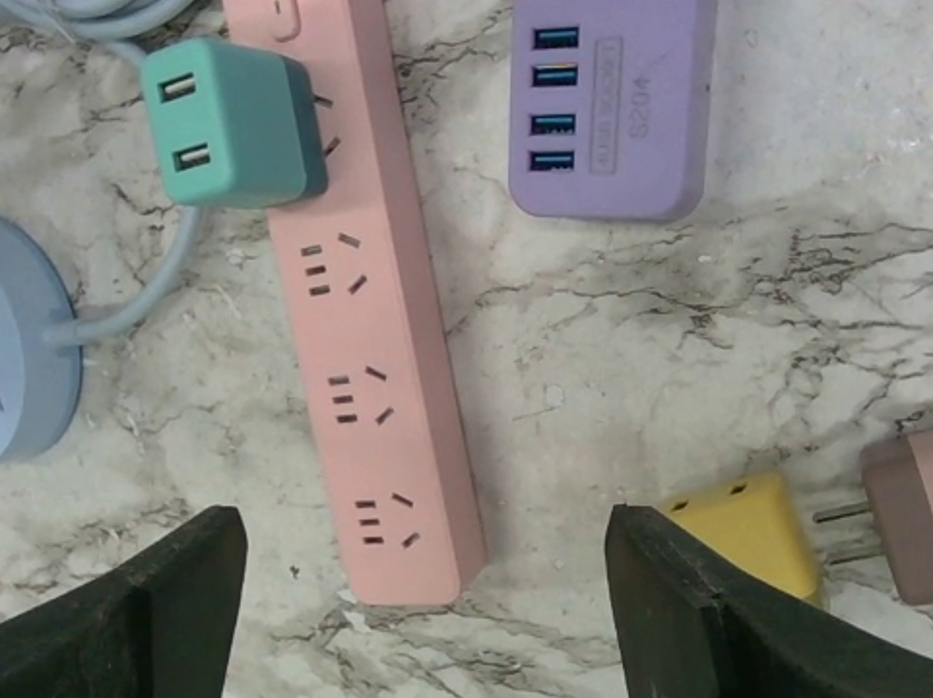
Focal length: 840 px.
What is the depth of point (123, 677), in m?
0.09
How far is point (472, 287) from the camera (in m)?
0.28
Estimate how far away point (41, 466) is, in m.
0.38
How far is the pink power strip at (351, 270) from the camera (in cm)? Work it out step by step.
Physical span ~ 4.8 cm
Edge pixels: (284, 284), (430, 255)
Span in the image = sqrt((430 - 284)**2 + (284 - 255)**2) = 149 px
Depth = focal length * physical span / span in the image = 840 * 4.8 / 149 = 27.1 cm
